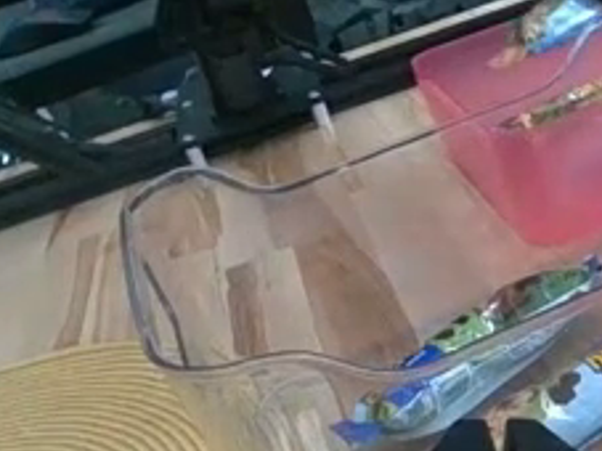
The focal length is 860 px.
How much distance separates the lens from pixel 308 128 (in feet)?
2.423

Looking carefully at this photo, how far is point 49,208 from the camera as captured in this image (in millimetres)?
762

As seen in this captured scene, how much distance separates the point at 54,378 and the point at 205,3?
0.324m

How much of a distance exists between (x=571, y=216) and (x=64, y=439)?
0.277m

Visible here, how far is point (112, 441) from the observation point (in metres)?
0.412

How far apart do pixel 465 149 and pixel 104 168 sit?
345 mm

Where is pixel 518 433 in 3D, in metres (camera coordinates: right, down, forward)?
(0.025, 0.024, 0.096)

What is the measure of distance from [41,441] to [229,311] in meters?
0.119

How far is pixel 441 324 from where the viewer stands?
0.406 meters

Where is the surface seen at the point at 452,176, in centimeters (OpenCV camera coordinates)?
(9.8, -3.1, 55.4)

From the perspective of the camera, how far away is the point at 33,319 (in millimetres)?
572

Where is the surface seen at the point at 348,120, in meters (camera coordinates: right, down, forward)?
(0.041, -0.085, 0.723)

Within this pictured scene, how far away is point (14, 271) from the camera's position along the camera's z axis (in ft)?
2.156

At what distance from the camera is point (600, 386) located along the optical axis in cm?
29.6

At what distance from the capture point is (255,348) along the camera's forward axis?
1.456ft

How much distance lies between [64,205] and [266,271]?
0.304 m

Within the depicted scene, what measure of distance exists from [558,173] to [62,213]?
45.2 cm

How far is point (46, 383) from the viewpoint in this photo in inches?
19.15
